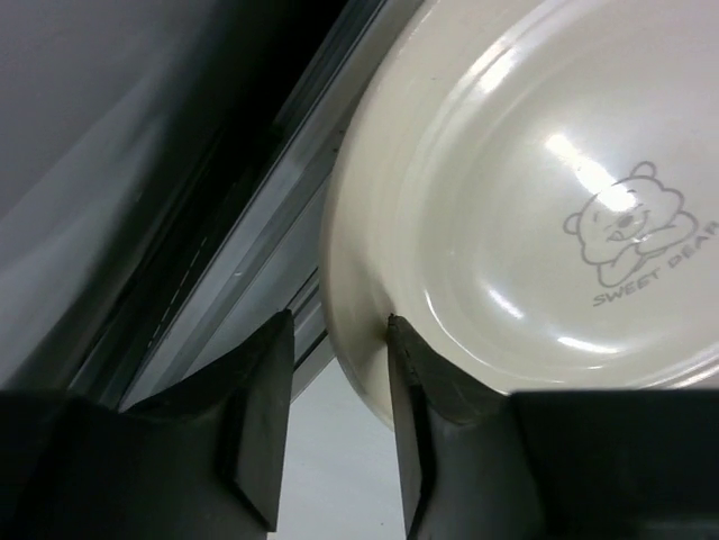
Operator: What depth would a depth sensor at the camera report for pixel (340, 227)? (in centimeters) Roughly is fine. Reply in plain English.
Robot: About 12 centimetres.
Operator: Straight-line distance, pixel (358, 114) to pixel (338, 461)? (in centimeters) Roughly is fine. Reply in plain English.
Robot: Looks like 18 centimetres.
Operator: I'd like the distance from the camera to pixel (338, 461). (in centimeters) Roughly is fine. Reply in plain English.
Robot: Close to 22 centimetres.
Operator: From the camera's viewpoint, is pixel (646, 360) closer in than pixel (355, 485)?
Robot: Yes.
Operator: What's the camera's distance to pixel (358, 114)? (in centimeters) Roughly is fine. Reply in plain English.
Robot: Pixel (358, 114) sits about 11 centimetres away.
Operator: Pick the farther one: pixel (508, 264) or pixel (555, 74). Reply in plain English.
Robot: Pixel (508, 264).
Operator: From pixel (646, 360), how far is pixel (555, 74)? (in centimeters) Roughly is fine. Reply in plain English.
Robot: 12 centimetres or so.
